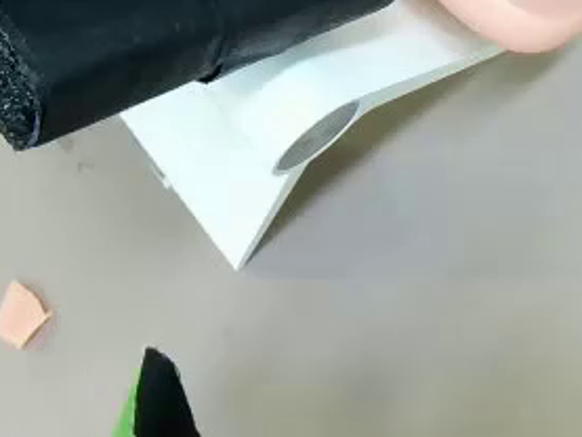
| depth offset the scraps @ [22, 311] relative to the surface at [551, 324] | 42 mm |
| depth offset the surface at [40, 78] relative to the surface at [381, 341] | -144 mm |
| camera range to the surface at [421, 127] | 237 mm |
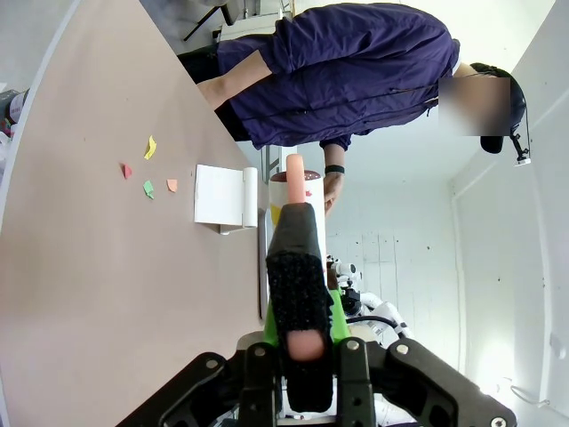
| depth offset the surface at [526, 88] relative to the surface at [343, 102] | 1164 mm |
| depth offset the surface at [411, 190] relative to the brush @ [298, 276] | 4268 mm |
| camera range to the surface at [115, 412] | 273 mm |
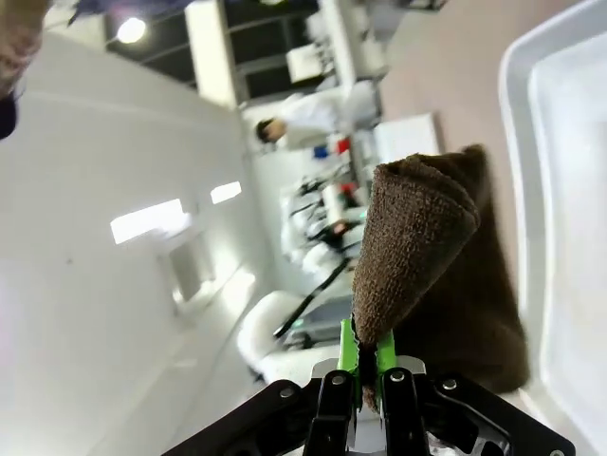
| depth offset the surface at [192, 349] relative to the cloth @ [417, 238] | 2852 mm |
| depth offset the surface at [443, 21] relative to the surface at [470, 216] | 266 mm |
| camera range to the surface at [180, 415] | 2494 mm |
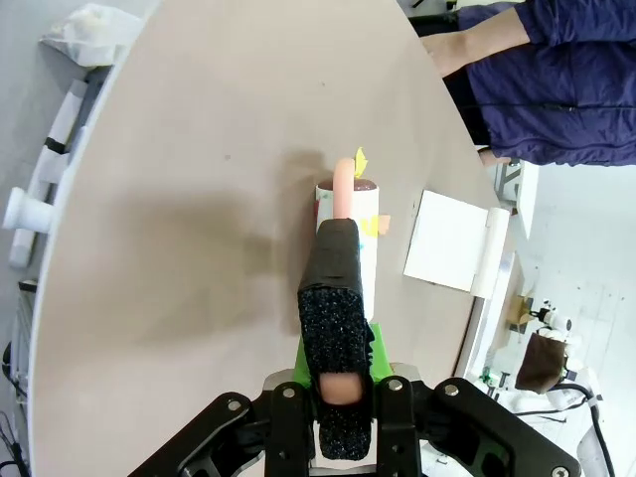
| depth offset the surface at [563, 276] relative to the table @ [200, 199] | 3331 mm |
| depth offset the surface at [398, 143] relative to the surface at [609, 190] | -2819 mm |
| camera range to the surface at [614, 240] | 3168 mm |
